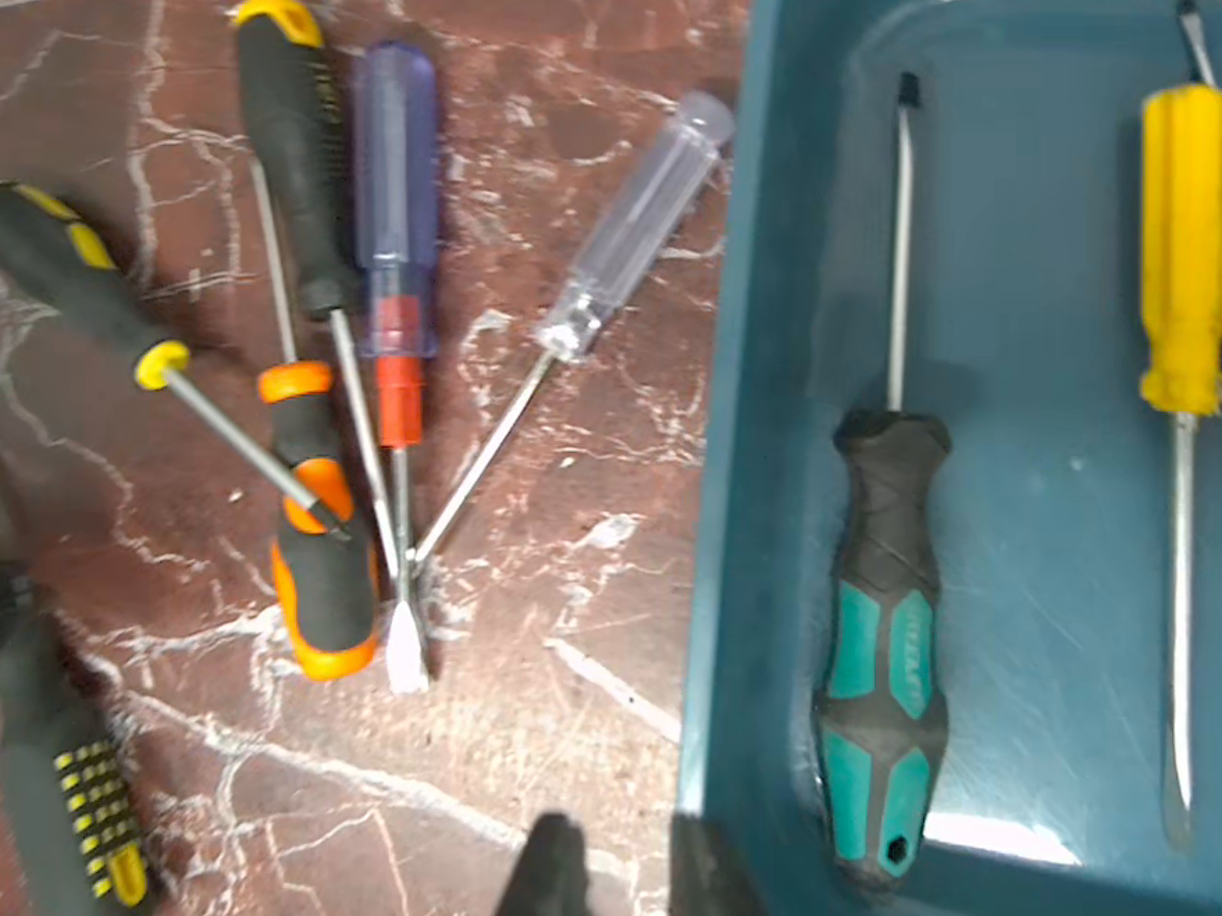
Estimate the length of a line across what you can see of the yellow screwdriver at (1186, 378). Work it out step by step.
Physical span ≈ 16.0 cm
Edge pixels: (1186, 85), (1186, 848)
Span in the image = 848 - 85 = 763 px
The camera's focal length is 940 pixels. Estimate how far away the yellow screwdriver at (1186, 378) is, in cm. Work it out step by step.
Depth = focal length · physical span / span in the image = 940 · 16.0 / 763 = 19.7 cm
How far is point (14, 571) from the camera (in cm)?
25.0
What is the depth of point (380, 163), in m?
0.256
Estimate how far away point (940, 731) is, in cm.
20.8
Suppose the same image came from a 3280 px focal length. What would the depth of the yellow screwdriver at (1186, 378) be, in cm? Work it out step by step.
Depth = focal length · physical span / span in the image = 3280 · 16.0 / 763 = 68.8 cm
